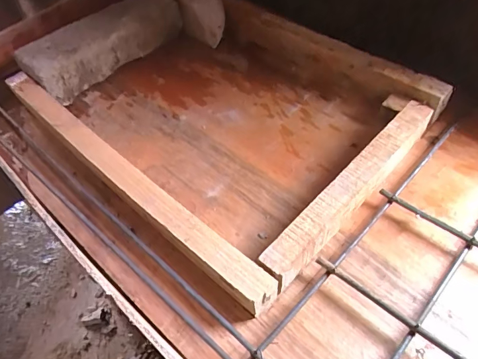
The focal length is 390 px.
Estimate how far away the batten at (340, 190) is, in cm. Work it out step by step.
Edges: (429, 107), (272, 272)
Physical size ≈ 28.9 cm
Apparent size = √((429 − 272)² + (272 − 107)²) = 228 px
Depth = focal length × physical size / apparent size = 390 × 28.9 / 228 = 49.4 cm
